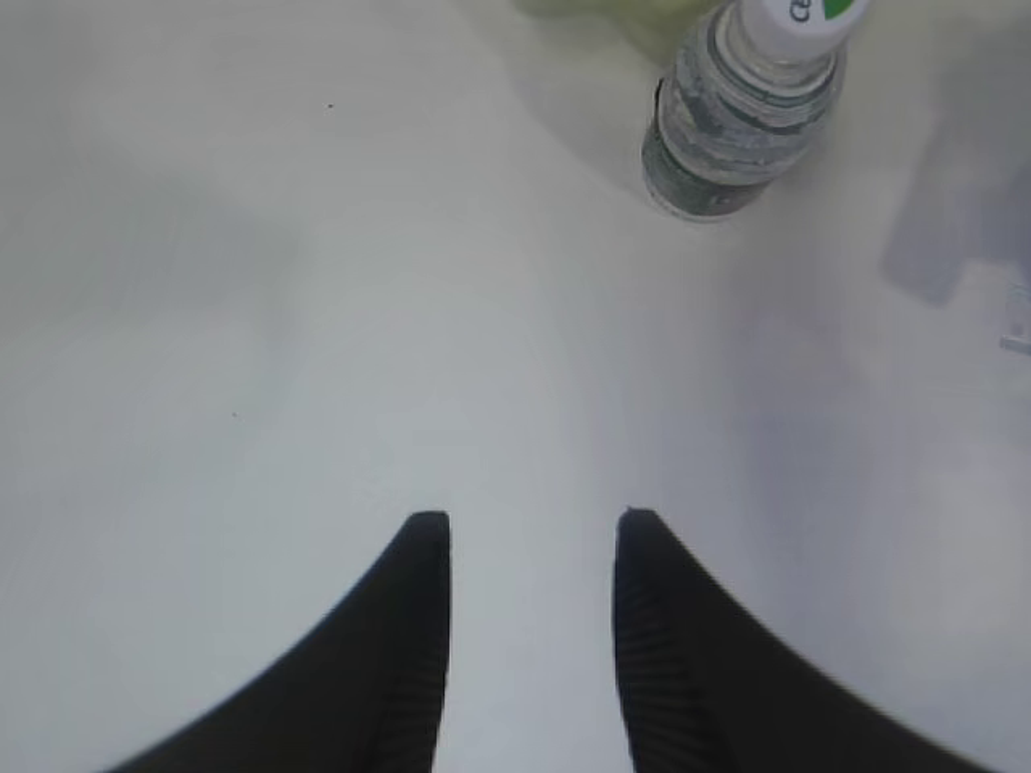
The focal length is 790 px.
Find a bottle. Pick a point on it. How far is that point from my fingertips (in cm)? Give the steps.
Where the fingertips would meet: at (533, 593), depth ≈ 12.0 cm
Bottle: at (740, 105), depth ≈ 25.5 cm
Ahead = object depth - fingertip depth = 25.5 - 12.0 = 13.5 cm
Right of the fingertips ≈ 6.9 cm
Down from the fingertips ≈ -11.7 cm
Straight-line distance = √(ahead² + right² + down²) = √(13.5² + 6.9² + (-11.7)²) = 19.2 cm
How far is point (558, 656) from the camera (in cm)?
38.6
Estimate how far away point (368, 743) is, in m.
0.065
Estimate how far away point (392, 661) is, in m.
0.078
